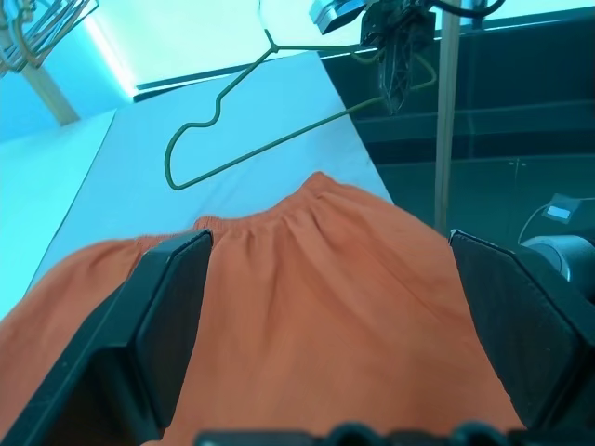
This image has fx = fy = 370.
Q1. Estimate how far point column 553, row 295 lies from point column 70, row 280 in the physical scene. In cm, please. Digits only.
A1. 36.2

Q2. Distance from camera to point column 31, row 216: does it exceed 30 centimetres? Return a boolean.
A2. true

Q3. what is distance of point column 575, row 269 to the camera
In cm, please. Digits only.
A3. 36.5

